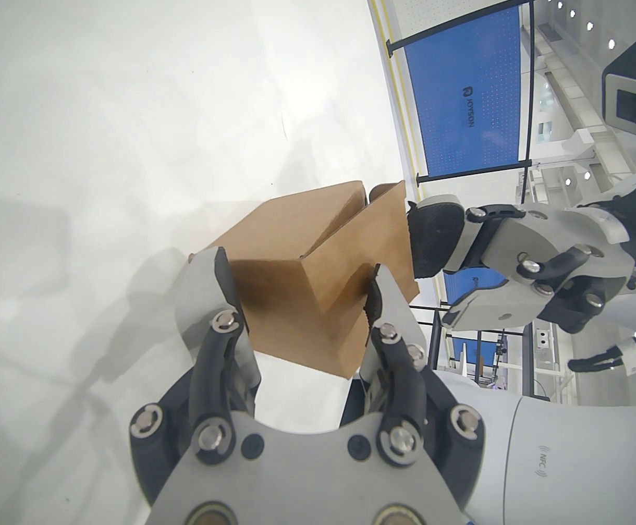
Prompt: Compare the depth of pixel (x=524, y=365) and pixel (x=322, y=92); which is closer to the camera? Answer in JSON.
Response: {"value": "pixel (x=322, y=92)"}

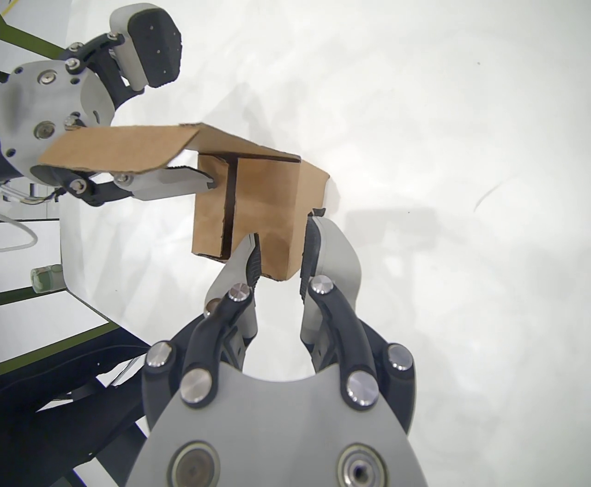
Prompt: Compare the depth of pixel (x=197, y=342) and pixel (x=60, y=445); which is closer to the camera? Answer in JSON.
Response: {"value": "pixel (x=197, y=342)"}

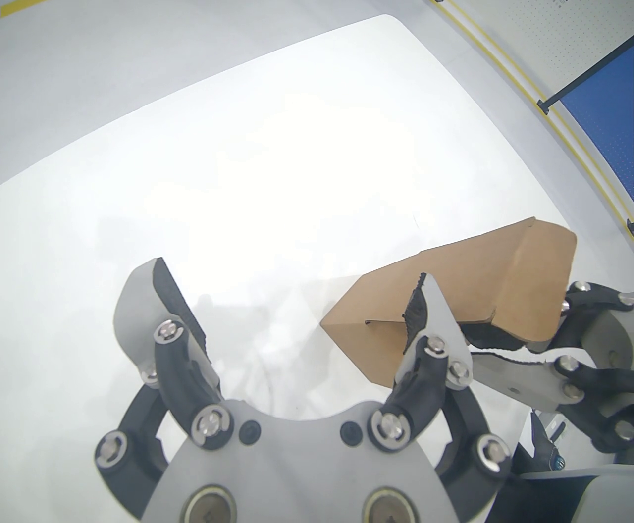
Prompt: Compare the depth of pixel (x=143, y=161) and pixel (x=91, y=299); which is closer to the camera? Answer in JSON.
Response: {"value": "pixel (x=91, y=299)"}

